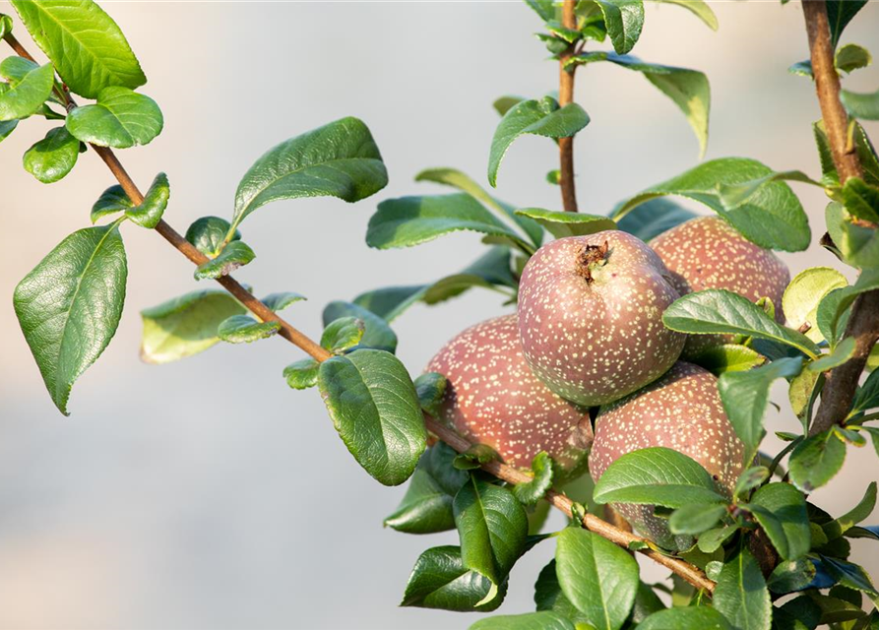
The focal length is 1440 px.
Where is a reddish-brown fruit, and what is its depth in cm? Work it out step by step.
Location: (671, 428)
Endpoints: (620, 513), (709, 373)
Size in the image = √((709 - 620)² + (513 - 373)²) = 166 px
Actual size ≈ 4.0 cm
Depth = focal length × actual size / size in the image = 1440 × 4.0 / 166 = 34.7 cm
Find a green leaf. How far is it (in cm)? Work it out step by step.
Location: (750, 217)
Endpoints: (632, 197), (807, 220)
Size in the image = √((807 - 632)² + (220 - 197)²) = 177 px
Actual size ≈ 4.3 cm
Depth = focal length × actual size / size in the image = 1440 × 4.3 / 177 = 35.0 cm
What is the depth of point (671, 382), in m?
0.36
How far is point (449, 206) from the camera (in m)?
0.42
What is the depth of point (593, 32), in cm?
38.5
